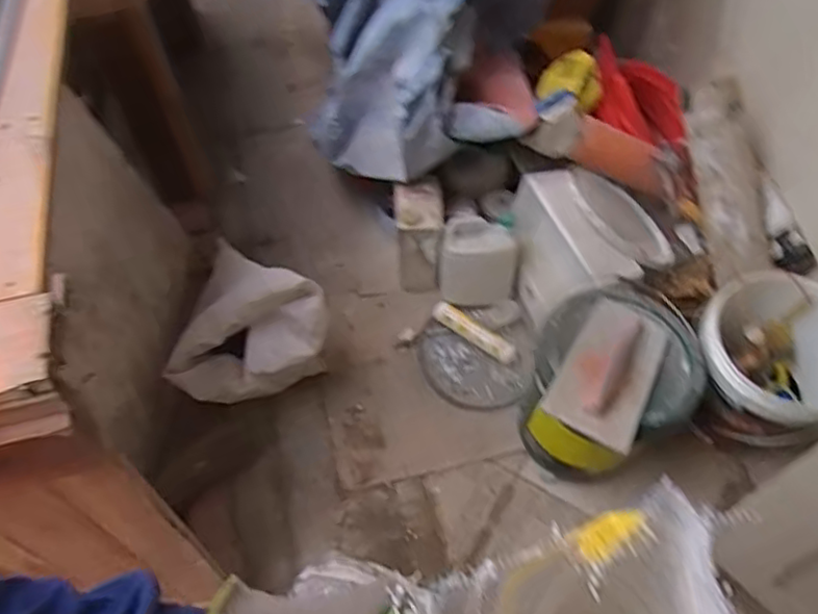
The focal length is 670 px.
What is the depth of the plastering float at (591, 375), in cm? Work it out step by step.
Opposite edges: (641, 314), (581, 434)
Real size ≈ 23.9 cm
Size in pixels = sqrt((641 - 581)^2 + (434 - 314)^2) = 134 px
Distance from the camera = focal length * real size / size in pixels = 670 * 23.9 / 134 = 119.5 cm
